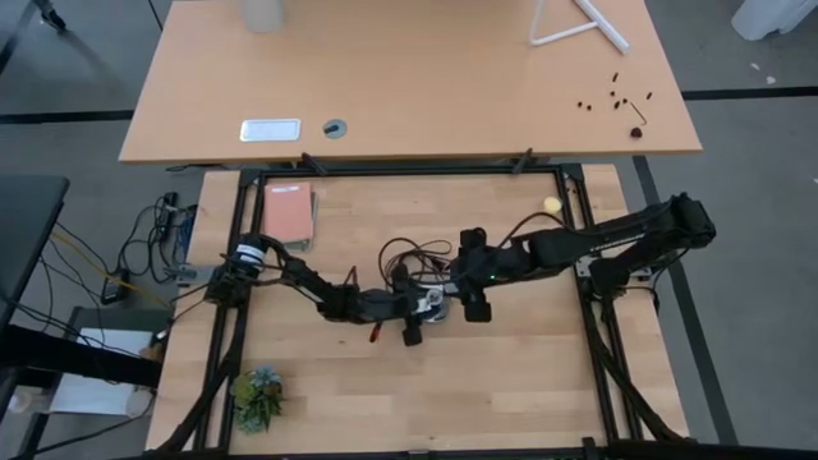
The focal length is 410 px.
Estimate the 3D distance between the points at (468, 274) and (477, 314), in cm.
8.4
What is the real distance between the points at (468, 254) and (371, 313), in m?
0.23
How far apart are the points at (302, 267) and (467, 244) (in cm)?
32.6
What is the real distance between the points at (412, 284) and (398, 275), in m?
0.04
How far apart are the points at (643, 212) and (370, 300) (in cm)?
52.2
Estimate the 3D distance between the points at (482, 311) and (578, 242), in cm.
22.6
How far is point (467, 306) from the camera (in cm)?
79.4
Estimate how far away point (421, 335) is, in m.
0.91
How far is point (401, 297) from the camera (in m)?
0.89
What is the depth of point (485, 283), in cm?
77.4
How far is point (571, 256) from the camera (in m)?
0.68
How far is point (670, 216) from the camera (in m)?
0.65
